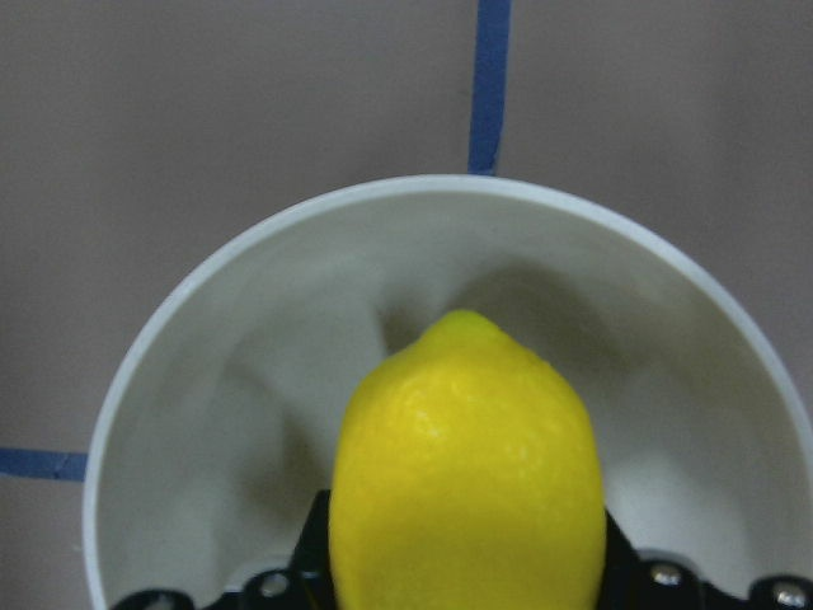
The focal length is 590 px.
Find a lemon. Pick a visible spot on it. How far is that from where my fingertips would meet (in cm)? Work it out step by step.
Where the fingertips would meet: at (452, 517), depth ≈ 16.0 cm
Lemon: at (464, 472), depth ≈ 11.3 cm
Ahead = object depth - fingertip depth = 11.3 - 16.0 = -4.7 cm
Right of the fingertips ≈ -0.1 cm
Down from the fingertips ≈ -2.6 cm
Total distance = √(ahead² + right² + down²) = √((-4.7)² + (-0.1)² + (-2.6)²) = 5.4 cm
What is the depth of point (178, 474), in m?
0.144
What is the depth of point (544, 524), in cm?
11.2
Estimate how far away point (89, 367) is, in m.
0.197
